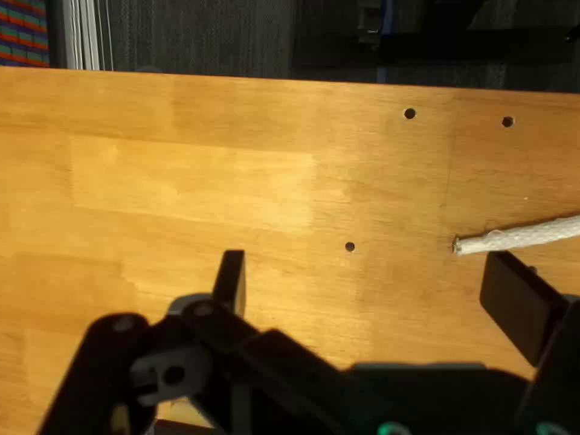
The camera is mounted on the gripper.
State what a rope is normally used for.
A rope is normally used for tying, pulling or securing things.
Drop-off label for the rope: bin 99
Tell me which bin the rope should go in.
Bin 99
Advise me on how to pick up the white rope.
Pinch it firmly across its width and lift slowly, since it is flexible and may droop.
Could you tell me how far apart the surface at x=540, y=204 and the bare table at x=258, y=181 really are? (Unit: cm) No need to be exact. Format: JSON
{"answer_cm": 25}
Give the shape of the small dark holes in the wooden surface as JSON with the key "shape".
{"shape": "round"}
